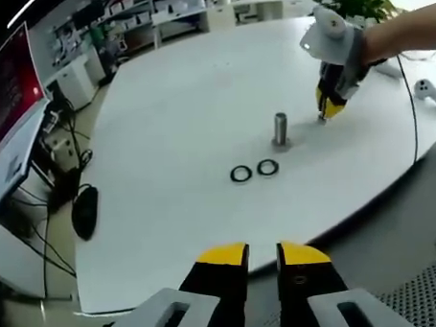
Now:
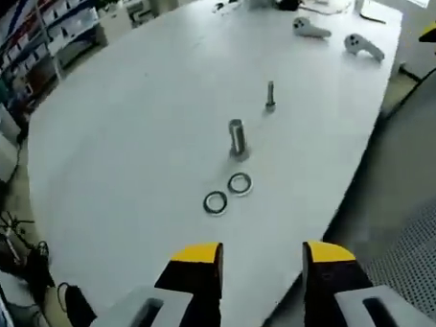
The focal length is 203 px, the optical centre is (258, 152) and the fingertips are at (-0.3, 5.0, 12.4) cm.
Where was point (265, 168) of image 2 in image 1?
[297, 164]
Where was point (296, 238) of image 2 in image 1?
[295, 229]
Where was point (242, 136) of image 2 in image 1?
[285, 130]
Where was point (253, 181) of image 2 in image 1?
[281, 170]
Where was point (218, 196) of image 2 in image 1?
[245, 170]
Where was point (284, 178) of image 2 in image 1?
[308, 177]
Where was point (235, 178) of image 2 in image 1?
[265, 163]
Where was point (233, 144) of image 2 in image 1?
[275, 134]
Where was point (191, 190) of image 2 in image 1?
[226, 159]
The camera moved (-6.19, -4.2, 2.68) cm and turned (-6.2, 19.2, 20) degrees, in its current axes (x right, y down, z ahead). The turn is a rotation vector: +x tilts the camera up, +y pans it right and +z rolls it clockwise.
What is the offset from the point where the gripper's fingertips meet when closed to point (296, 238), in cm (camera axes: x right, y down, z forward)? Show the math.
Same point in image 1: (295, 229)
Lens distortion: small
With the camera's turn undone = (295, 229) rotated by (6.2, -19.2, -20) degrees = (247, 199)
Parallax in x = 247 - 296 = -49 px
Pixels from centre = 247 - 258 = -11 px
Depth = (focal length * move right - pixels from centre * move ahead) / parallax = (203 * (-6.19) - (-11) * 2.68) / (-49) = (-1256.57 - (-29.48)) / (-49) = -1227.09 / (-49) = 25.0 cm
Right of the camera ≈ 5.0 cm
Down from the camera ≈ 11.4 cm
Offset = (right, down, depth) - fingertips = (5.0, 11.4, 25.0) - (-0.3, 5.0, 12.4) = (5.3, 6.4, 12.6) cm
Would closing now pinch that exact spot? no
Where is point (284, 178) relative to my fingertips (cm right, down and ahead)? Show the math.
Same point in image 1: (308, 177)
Lens distortion: small
With the camera's turn undone = (308, 177) rotated by (6.2, -19.2, -20) degrees = (242, 148)
Parallax in x = 242 - 284 = -42 px
Pixels from centre = 242 - 258 = -16 px
Depth = (focal length * move right - pixels from centre * move ahead) / parallax = (203 * (-6.19) - (-16) * 2.68) / (-42) = (-1256.57 - (-42.88)) / (-42) = -1213.69 / (-42) = 28.9 cm
Right of the camera = (x - centre x) * depth / focal length = (284 - 258) * 28.9 / 203 = 3.7 cm
Down from the camera = (y - centre y) * depth / focal length = (178 - 152) * 28.9 / 203 = 3.7 cm
Offset = (right, down, depth) - fingertips = (3.7, 3.7, 28.9) - (-0.3, 5.0, 12.4) = (4.0, -1.3, 16.5) cm
Would closing now pinch that exact spot? no
